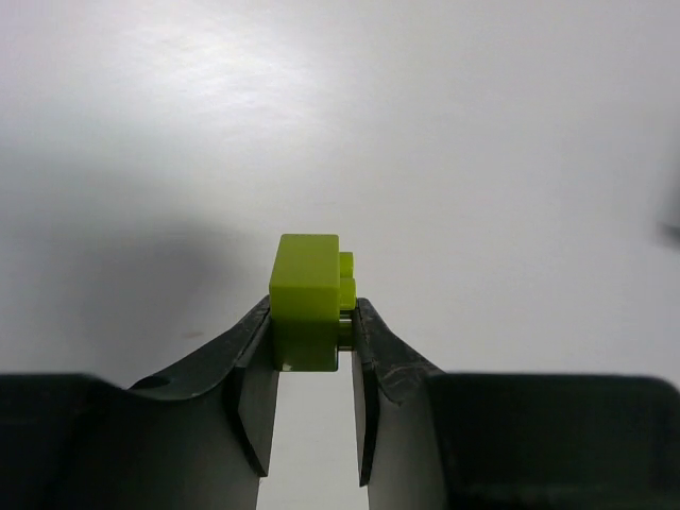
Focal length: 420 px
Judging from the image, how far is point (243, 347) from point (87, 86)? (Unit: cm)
I get 15.1 centimetres.
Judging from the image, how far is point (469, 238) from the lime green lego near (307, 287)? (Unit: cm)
I get 20.8 centimetres.
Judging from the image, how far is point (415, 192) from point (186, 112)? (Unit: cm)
I get 14.2 centimetres.
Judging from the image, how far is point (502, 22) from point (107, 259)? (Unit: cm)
I get 26.4 centimetres.
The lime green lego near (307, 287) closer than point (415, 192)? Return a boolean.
True
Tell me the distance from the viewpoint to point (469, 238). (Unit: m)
0.293 metres from the camera.
